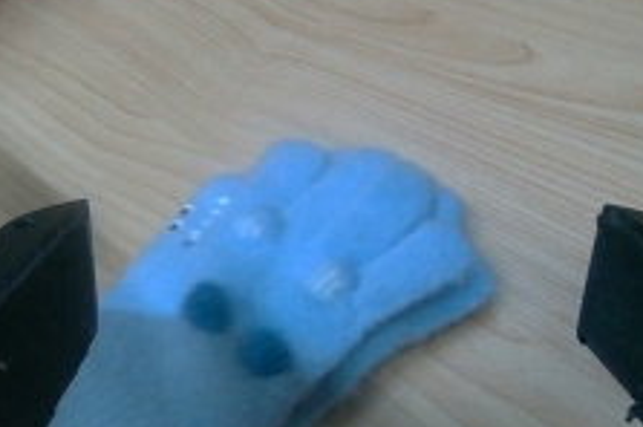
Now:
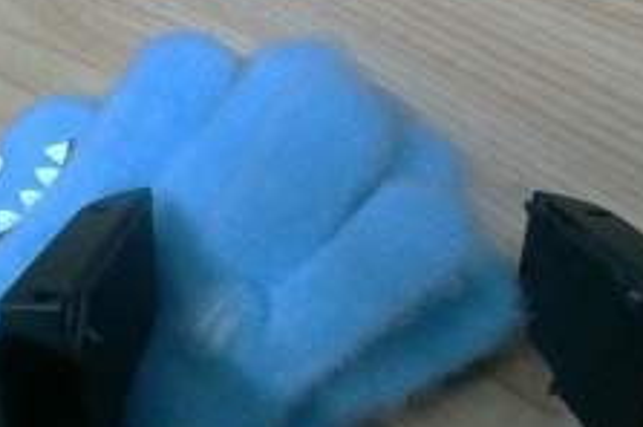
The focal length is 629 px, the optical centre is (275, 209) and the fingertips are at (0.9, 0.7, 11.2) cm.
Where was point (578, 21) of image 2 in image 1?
[526, 115]
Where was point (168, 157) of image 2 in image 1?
[283, 207]
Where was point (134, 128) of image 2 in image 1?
[263, 191]
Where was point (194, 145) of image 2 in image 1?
[300, 201]
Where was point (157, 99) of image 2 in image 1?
[276, 177]
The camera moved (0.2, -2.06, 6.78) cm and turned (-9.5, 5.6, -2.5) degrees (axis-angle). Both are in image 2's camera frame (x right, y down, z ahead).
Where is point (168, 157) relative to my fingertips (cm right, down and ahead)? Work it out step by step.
Same point in image 1: (283, 207)
Lens distortion: small
Without the rotation = (283, 207) rotated by (9.5, -5.6, 2.5) degrees = (223, 100)
Disparity in y = 100 - 157 = -57 px
Pixels from centre = 100 - 209 = -109 px
Depth = (focal length * move down - pixels from centre * move ahead) / disparity = (629 * (-2.06) - (-109) * 6.78) / (-57) = (-1295.74 - (-739.02)) / (-57) = -556.72 / (-57) = 9.8 cm
Right of the camera = (x - centre x) * depth / focal length = (168 - 275) * 9.8 / 629 = -1.7 cm
Down from the camera = (y - centre y) * depth / focal length = (157 - 209) * 9.8 / 629 = -0.8 cm
From the fingertips = (right, down, depth) - fingertips = (-1.7, -0.8, 9.8) - (0.9, 0.7, 11.2) = (-2.6, -1.5, -1.4) cm
Between the fingers? no
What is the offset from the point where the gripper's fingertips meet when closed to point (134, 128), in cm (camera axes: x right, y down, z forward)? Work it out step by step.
Same point in image 1: (263, 191)
Lens distortion: small
Without the rotation = (263, 191) rotated by (9.5, -5.6, 2.5) degrees = (203, 83)
Disparity in x = 203 - 134 = 69 px
Pixels from centre = 203 - 275 = -72 px
Depth = (focal length * move right - pixels from centre * move ahead) / disparity = (629 * 0.2 - (-72) * 6.78) / 69 = (125.8 - (-488.16)) / 69 = 613.96 / 69 = 8.9 cm
Right of the camera = (x - centre x) * depth / focal length = (134 - 275) * 8.9 / 629 = -2.0 cm
Down from the camera = (y - centre y) * depth / focal length = (128 - 209) * 8.9 / 629 = -1.1 cm
From the fingertips = (right, down, depth) - fingertips = (-2.0, -1.1, 8.9) - (0.9, 0.7, 11.2) = (-2.9, -1.8, -2.3) cm
Between the fingers? no
